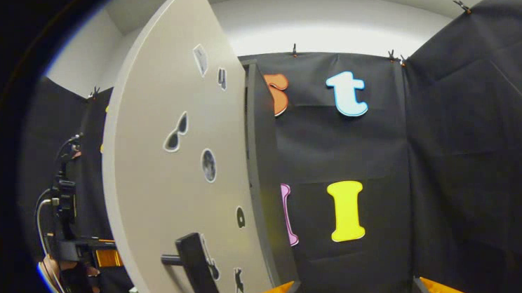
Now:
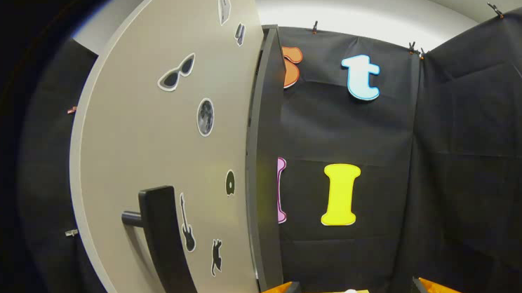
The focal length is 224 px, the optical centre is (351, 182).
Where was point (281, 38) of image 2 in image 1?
[263, 67]
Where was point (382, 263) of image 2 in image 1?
[398, 270]
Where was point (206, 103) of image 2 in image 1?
[207, 153]
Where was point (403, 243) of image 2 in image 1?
[415, 248]
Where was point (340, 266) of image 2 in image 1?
[358, 277]
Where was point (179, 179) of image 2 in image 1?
[198, 222]
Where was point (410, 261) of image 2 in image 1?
[423, 265]
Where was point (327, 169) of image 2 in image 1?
[329, 188]
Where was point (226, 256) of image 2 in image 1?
[247, 281]
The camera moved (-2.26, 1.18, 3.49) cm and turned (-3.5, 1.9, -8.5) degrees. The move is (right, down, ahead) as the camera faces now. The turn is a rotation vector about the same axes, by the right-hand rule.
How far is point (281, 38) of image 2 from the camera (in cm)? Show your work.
Same point in image 1: (263, 67)
Lens distortion: too large to triangulate
Depth by eye ≈ 82.8 cm
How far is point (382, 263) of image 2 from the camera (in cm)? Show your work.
Same point in image 1: (398, 270)
Lens distortion: too large to triangulate
Depth by eye ≈ 116.3 cm
